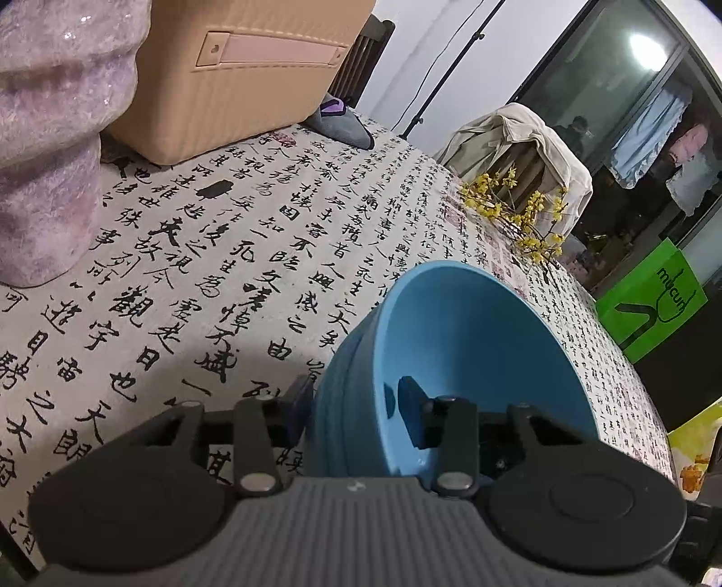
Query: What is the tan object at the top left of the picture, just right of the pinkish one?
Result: It is a tan, boxy container with ribbed sides and a pinkish strap-like band.
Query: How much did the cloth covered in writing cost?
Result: Can't tell from the photo.
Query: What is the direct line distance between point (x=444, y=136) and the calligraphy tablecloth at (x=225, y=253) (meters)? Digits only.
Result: 1.759
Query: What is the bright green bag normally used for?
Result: It is normally used for carrying things, such as shopping.
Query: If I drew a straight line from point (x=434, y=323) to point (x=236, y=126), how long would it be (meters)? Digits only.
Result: 0.285
